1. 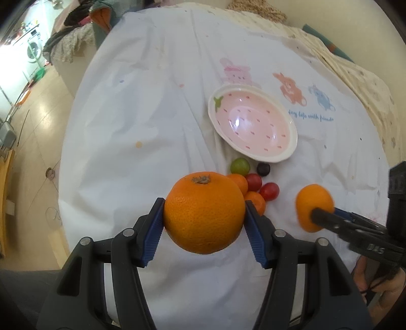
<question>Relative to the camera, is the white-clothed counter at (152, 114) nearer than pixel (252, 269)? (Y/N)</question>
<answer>N</answer>
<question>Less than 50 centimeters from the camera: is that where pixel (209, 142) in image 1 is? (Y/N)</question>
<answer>Y</answer>
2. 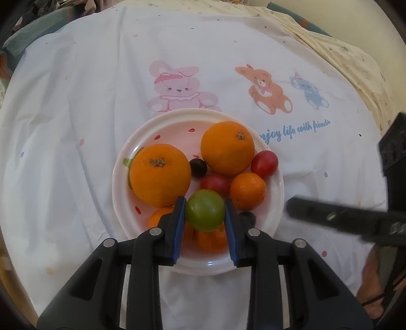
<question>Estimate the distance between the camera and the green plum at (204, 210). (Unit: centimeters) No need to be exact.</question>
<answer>10 centimeters</answer>
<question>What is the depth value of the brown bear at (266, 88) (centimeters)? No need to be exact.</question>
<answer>27 centimeters</answer>
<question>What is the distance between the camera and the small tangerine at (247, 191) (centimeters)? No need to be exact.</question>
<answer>15 centimeters</answer>
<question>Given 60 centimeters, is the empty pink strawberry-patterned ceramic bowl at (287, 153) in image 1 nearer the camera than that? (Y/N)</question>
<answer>Y</answer>
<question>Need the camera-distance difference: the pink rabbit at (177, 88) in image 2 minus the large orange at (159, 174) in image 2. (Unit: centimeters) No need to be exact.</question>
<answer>10 centimeters</answer>
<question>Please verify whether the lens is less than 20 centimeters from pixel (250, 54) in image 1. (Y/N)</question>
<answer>N</answer>
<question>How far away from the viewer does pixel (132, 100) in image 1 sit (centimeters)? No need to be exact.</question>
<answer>25 centimeters</answer>
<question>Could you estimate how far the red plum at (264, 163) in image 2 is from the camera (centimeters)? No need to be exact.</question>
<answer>17 centimeters</answer>
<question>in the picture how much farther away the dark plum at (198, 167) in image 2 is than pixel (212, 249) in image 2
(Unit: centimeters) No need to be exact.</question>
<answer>5 centimeters</answer>
